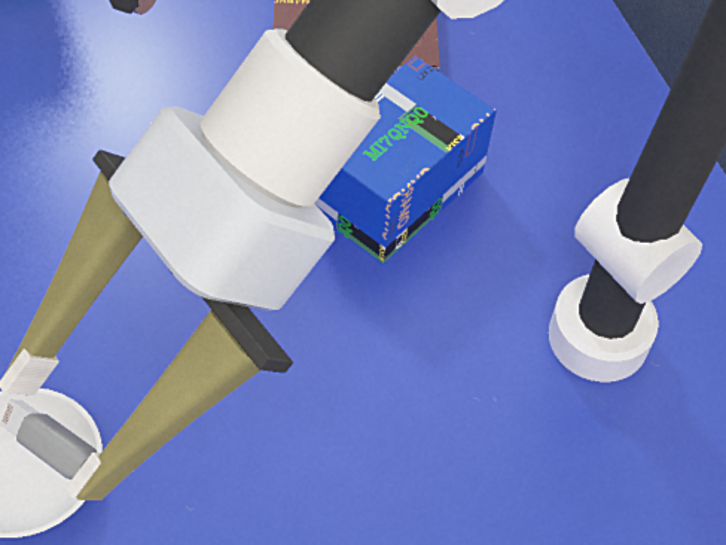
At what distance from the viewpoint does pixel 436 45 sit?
981 millimetres

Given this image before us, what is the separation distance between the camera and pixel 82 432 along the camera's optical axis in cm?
79.2

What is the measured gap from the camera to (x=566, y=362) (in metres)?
0.845

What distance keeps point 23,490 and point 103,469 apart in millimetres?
312

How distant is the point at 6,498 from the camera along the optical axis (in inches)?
30.51

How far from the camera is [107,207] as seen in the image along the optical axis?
1.664 feet

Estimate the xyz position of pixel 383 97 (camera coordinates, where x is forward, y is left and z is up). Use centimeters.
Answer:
(88.3, -1.4, 12.1)

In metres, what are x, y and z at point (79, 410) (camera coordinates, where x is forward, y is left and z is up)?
(0.792, 0.174, -0.084)

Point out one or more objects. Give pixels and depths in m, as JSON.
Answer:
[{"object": "bowl", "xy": [3, 471], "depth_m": 0.785}, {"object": "box", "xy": [409, 161], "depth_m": 0.853}, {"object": "plug", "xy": [46, 438], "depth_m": 0.509}]

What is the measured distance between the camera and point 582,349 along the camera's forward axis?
824 millimetres

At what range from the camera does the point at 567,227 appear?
919 millimetres

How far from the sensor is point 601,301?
0.799 m
